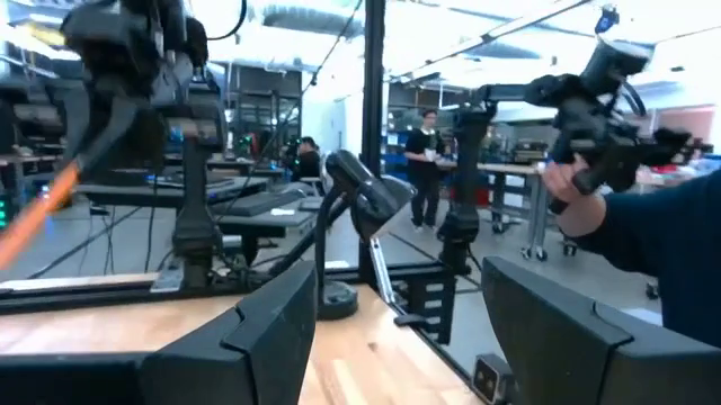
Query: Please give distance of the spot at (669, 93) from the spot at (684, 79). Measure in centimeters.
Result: Roughly 28 centimeters in a straight line.
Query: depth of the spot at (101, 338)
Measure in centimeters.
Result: Roughly 56 centimeters from the viewpoint.
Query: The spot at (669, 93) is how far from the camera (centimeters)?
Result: Depth: 436 centimeters.
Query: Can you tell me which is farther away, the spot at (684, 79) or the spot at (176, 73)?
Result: I'd go with the spot at (684, 79).
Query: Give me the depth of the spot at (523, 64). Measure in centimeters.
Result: 532 centimeters or so.
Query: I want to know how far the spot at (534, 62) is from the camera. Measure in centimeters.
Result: Close to 528 centimeters.
